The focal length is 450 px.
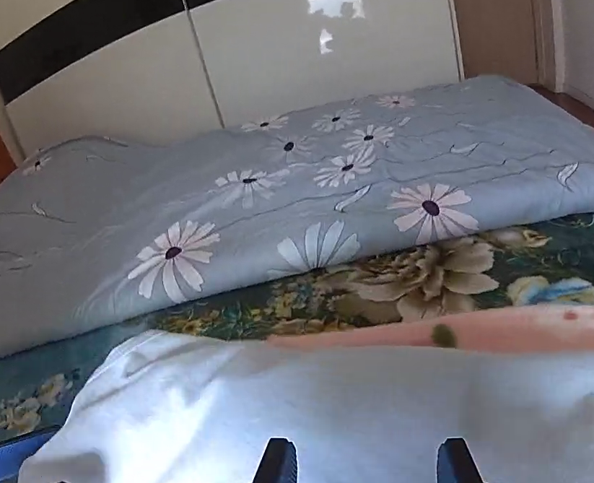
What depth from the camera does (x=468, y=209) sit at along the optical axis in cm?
64.8

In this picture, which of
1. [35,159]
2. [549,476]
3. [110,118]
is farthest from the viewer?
[110,118]

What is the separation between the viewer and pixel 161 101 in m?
1.856

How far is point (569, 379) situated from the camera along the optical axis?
0.425 ft

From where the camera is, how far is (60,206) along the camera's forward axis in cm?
133.7

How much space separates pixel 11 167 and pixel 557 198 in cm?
207.0

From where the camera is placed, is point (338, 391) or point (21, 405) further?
point (21, 405)

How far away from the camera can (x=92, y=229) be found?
112.8cm

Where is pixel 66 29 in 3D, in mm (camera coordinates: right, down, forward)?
(-1075, -1027, 1682)

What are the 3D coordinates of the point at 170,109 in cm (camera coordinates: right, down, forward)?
(-56.9, -60.5, 187.4)

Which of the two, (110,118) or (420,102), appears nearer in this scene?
(420,102)

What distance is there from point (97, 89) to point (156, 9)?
44.9cm

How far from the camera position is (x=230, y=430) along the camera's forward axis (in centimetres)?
15.7

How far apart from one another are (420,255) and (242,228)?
1.060ft

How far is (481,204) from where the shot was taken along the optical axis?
2.116ft

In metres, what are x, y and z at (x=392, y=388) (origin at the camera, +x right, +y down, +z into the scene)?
(0.034, 0.052, 0.149)

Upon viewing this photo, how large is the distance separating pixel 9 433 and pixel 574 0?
3.503 meters

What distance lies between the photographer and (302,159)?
1.066 m

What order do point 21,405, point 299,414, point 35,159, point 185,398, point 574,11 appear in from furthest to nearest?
1. point 574,11
2. point 35,159
3. point 21,405
4. point 185,398
5. point 299,414

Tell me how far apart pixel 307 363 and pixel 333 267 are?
0.540 meters

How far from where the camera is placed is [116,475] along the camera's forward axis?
0.519 ft

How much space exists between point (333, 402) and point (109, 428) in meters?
0.102

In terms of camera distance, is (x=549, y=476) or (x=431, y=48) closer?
(x=549, y=476)
